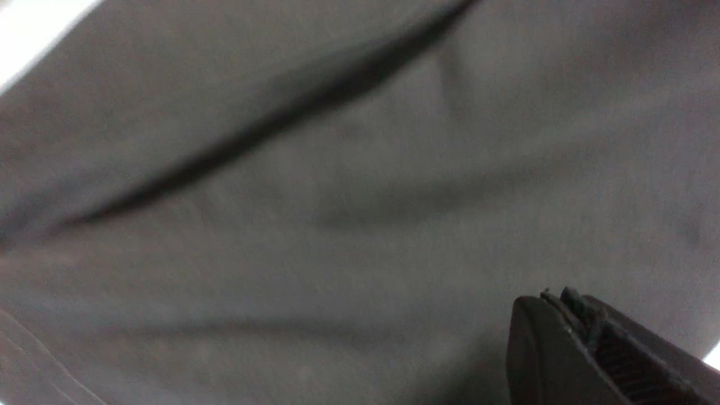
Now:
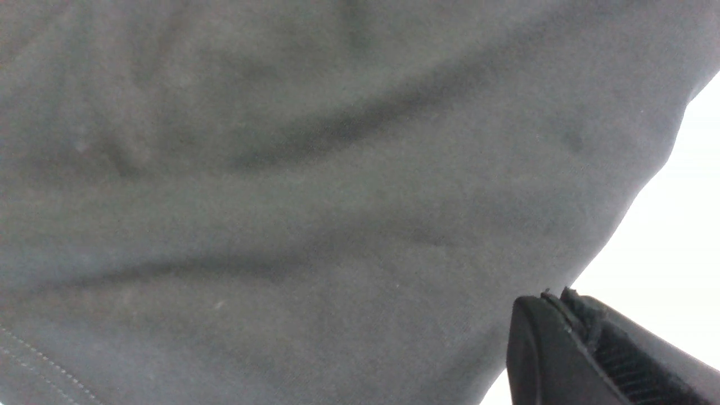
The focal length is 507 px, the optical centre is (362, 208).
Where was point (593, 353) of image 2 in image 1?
on the gripper
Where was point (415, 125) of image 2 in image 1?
[515, 190]
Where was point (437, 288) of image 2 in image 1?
hidden
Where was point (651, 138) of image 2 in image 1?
out of view
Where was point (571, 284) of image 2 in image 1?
hidden
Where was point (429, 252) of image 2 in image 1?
hidden
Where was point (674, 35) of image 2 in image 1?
out of view
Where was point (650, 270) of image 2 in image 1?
out of view
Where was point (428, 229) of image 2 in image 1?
hidden
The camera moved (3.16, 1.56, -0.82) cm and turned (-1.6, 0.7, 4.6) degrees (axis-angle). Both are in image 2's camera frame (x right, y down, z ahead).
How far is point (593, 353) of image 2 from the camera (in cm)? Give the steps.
Same point in image 1: it moves with the camera, so can't triangulate
Depth by eye ≈ 9.4 cm
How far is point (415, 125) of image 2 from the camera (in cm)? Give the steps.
Same point in image 1: (515, 190)
Lens distortion: small
Without the rotation = (515, 190) rotated by (1.6, -0.7, -4.6) degrees = (506, 164)
Disparity in x = 506 − 415 = 91 px
Pixels from centre = 506 − 362 = 144 px
Depth = (focal length × move right − pixels from centre × move ahead) ÷ disparity = (507 × 3.16 − 144 × (-0.82)) ÷ 91 = (1602.12 − (-118.08)) ÷ 91 = 1720.2 ÷ 91 = 18.9 cm
